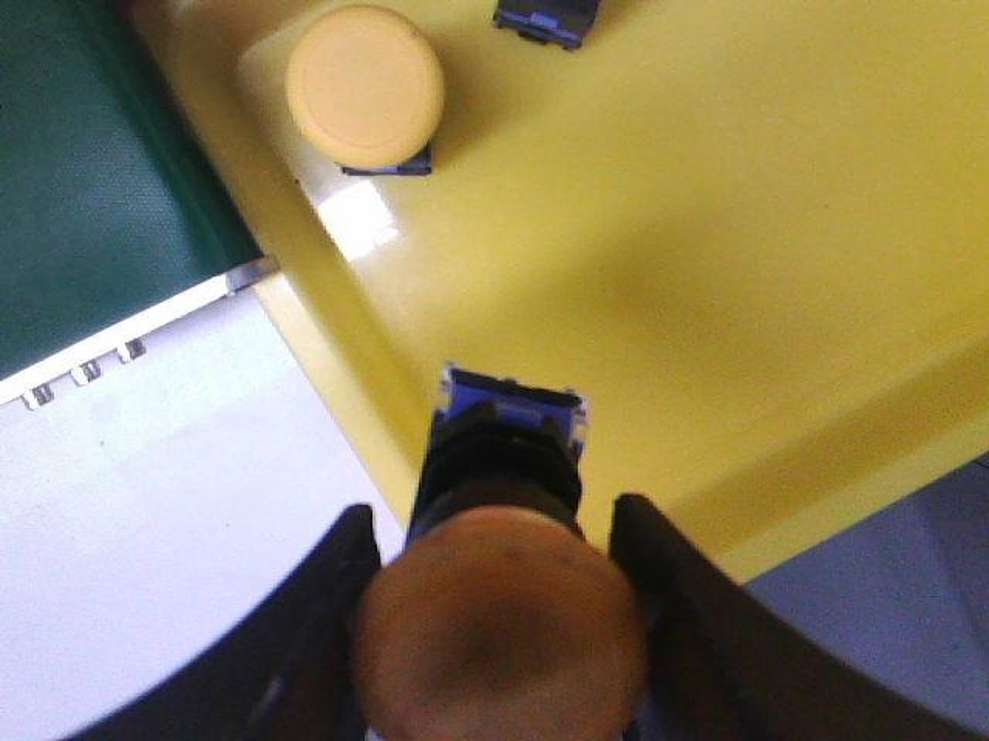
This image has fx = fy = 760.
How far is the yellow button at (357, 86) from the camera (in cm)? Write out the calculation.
Physical span ≈ 3.8 cm
Edges: (286, 86), (442, 86)
Span in the image = 442 − 286 = 156 px
Distance from the camera = focal length × physical span / span in the image = 760 × 3.8 / 156 = 18.5 cm
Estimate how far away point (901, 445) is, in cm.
26.9
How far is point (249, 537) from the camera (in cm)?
28.6
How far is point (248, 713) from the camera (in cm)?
6.5
